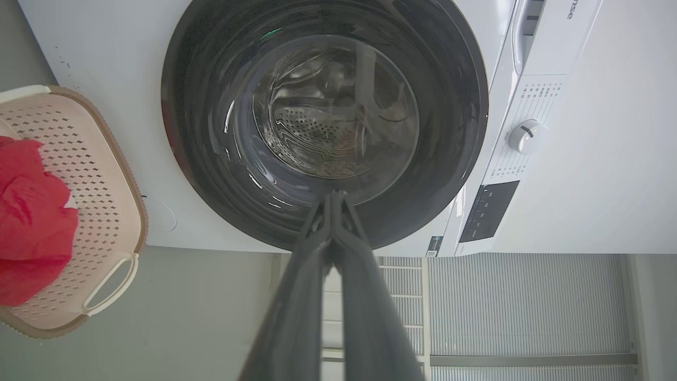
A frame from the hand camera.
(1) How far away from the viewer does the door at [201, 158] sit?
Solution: Approx. 43.4 cm
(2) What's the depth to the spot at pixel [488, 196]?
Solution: Approx. 50.7 cm
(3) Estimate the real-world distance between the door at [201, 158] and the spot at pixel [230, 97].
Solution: Approx. 11.4 cm
